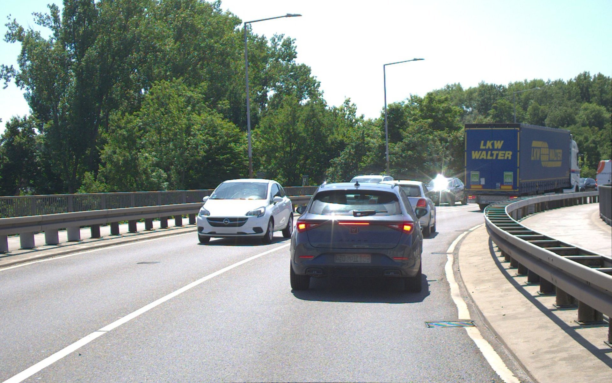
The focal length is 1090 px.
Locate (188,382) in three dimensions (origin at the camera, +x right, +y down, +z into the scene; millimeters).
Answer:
(-861, 1439, 8148)

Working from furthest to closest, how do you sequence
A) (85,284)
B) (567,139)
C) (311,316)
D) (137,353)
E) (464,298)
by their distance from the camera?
(567,139) > (85,284) > (464,298) > (311,316) > (137,353)

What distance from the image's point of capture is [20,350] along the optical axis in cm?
960

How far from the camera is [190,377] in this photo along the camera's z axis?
841cm

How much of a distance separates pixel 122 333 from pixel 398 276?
12.7 feet

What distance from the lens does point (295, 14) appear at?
4855cm

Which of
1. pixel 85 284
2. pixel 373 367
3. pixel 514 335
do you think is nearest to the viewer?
pixel 373 367

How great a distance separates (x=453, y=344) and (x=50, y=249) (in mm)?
13344

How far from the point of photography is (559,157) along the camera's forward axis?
5610 centimetres

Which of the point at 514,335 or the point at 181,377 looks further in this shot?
the point at 514,335

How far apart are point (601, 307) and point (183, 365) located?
329 cm

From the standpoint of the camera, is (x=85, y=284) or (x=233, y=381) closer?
(x=233, y=381)

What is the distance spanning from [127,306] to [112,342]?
2.69 m

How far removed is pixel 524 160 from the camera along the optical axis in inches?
1931

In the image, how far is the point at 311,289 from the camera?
46.2ft

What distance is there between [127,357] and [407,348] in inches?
97.5

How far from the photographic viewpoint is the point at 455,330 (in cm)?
1106

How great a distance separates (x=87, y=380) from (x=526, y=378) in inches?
128

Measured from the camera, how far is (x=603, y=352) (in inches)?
339

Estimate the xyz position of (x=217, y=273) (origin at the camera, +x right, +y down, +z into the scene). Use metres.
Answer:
(-1.36, 1.33, 17.09)

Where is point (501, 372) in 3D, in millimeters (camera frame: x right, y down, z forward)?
(1506, 1401, 8340)

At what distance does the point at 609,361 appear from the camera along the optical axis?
8223 millimetres

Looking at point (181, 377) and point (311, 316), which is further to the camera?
point (311, 316)
